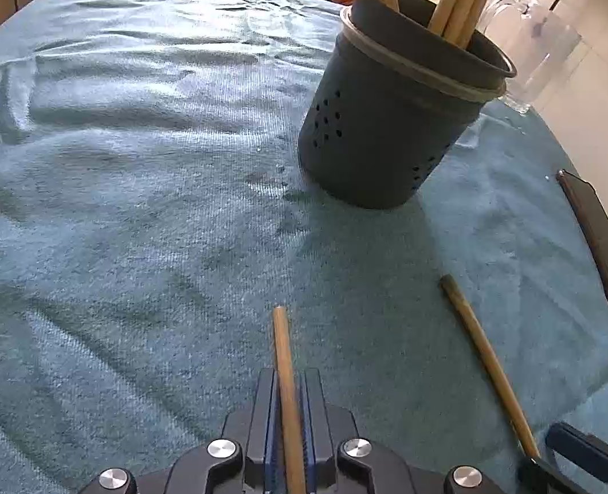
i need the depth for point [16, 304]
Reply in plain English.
About 10.7 cm from the camera.

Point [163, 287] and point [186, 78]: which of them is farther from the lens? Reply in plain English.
Point [186, 78] is deeper.

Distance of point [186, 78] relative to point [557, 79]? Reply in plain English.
They're about 63.0 cm apart.

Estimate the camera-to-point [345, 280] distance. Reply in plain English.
It's about 15.9 cm away.

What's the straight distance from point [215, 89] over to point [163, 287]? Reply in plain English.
The distance is about 14.3 cm.

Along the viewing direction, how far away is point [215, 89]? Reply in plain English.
It's roughly 21.1 cm from the lens.

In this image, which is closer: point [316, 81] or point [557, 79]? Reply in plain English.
That would be point [316, 81].

